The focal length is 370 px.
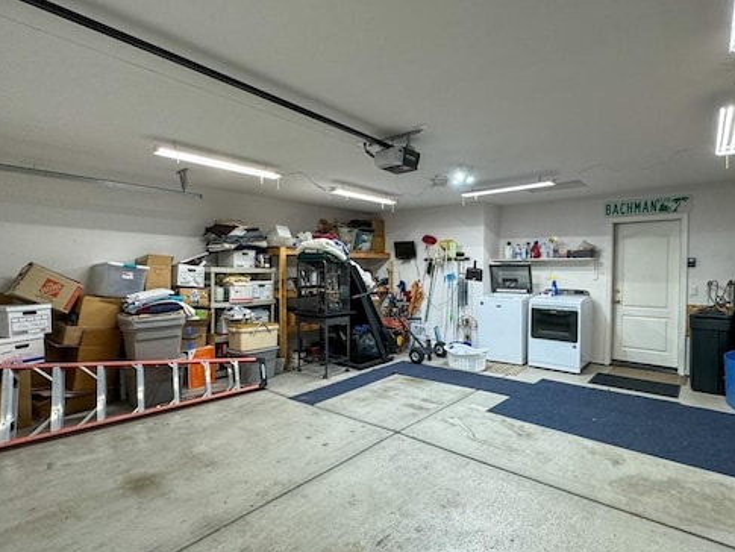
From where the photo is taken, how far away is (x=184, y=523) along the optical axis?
2.25 meters

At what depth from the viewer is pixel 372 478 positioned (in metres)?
2.59

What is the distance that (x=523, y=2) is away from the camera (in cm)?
151

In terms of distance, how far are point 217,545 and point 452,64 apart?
2.88 metres

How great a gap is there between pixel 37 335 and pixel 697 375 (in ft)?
22.9

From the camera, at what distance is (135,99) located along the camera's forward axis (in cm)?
263

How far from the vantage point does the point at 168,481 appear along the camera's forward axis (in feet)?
8.87

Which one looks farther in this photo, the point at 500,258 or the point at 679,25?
the point at 500,258

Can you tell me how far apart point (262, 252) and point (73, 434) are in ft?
10.1

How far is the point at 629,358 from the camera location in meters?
5.19

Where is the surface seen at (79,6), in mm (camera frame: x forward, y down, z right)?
(1738, -1158, -1225)

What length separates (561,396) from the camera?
161 inches

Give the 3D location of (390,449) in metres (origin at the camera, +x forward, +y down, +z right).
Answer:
(2.99, 1.40, 0.20)

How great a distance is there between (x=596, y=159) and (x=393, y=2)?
3.03 meters

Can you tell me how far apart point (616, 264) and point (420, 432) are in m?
4.13

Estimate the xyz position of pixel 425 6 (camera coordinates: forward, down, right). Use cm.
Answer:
(159, -115, 26)

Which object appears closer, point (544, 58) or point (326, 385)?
point (544, 58)

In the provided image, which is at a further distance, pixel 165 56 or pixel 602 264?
pixel 602 264

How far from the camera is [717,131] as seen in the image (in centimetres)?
269

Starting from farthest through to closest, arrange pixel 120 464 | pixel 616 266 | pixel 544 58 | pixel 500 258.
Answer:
pixel 500 258, pixel 616 266, pixel 120 464, pixel 544 58

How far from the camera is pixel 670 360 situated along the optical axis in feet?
15.9

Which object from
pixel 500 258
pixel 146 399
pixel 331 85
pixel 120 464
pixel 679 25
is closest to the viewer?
pixel 679 25

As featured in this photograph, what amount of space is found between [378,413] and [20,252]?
13.1ft
